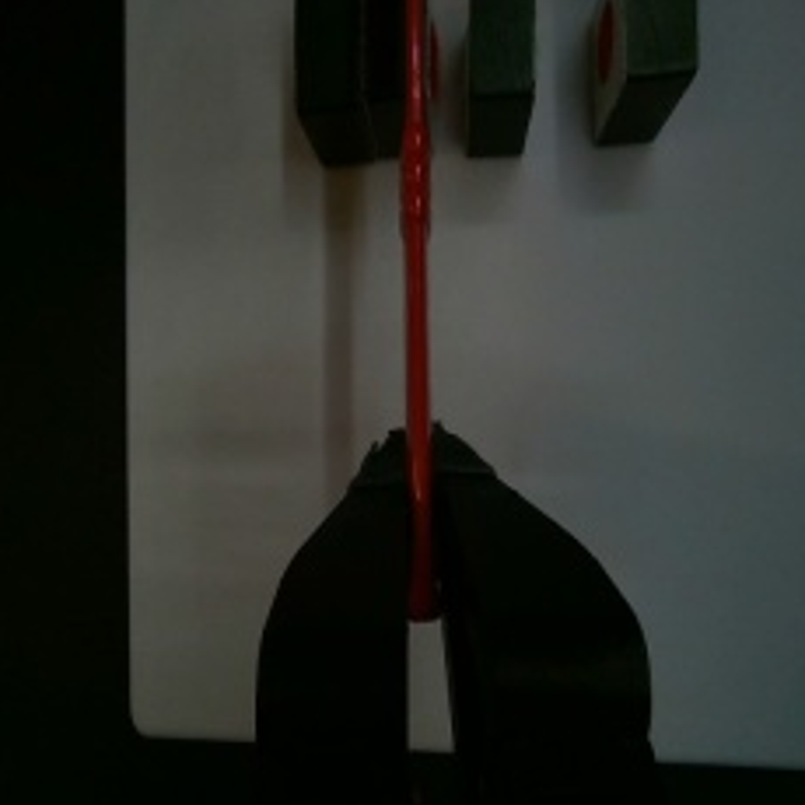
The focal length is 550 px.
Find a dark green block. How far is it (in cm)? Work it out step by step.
Location: (502, 89)
Opposite edges: (467, 71), (533, 71)
Size in the image = 533 - 467 = 66 px
Actual size ≈ 1.9 cm
Depth = focal length * actual size / size in the image = 550 * 1.9 / 66 = 15.8 cm
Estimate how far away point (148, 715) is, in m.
0.198
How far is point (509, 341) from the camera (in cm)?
18.6
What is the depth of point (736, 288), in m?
0.176
